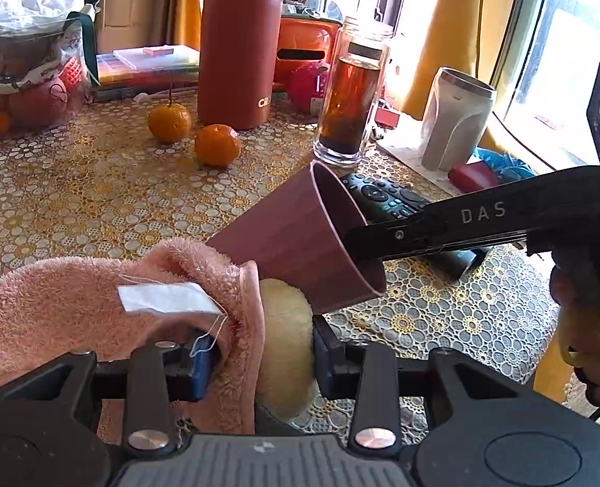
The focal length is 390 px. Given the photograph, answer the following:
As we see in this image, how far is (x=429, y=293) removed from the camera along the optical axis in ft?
1.048

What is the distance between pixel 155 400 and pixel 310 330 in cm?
7.1

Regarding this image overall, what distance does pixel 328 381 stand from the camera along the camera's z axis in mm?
102

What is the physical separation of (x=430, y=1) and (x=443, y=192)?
2.627m

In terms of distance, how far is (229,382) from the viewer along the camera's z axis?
0.384ft

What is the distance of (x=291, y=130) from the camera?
20.54 inches

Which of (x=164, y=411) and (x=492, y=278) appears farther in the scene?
(x=492, y=278)

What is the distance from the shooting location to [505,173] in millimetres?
470

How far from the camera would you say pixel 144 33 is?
1.409m

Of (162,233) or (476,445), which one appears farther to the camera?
(162,233)

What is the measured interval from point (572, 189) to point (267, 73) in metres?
0.426

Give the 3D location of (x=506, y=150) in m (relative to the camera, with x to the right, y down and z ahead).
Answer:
(0.507, -0.220, 0.828)

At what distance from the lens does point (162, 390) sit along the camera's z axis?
74 mm

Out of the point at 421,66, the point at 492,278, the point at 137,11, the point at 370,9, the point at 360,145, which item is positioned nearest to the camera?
the point at 492,278

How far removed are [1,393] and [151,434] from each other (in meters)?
0.037

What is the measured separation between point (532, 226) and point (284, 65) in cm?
53.7

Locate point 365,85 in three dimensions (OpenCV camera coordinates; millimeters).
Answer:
(75, -173, 400)

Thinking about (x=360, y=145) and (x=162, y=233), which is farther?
(x=360, y=145)

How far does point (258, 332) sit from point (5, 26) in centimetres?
42.6

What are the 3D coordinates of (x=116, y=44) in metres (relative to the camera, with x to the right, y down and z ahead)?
(-0.806, -0.897, 1.424)

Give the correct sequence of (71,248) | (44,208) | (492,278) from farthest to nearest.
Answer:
(492,278) > (44,208) > (71,248)

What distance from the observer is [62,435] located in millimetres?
53

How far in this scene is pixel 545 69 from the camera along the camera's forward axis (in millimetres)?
1962
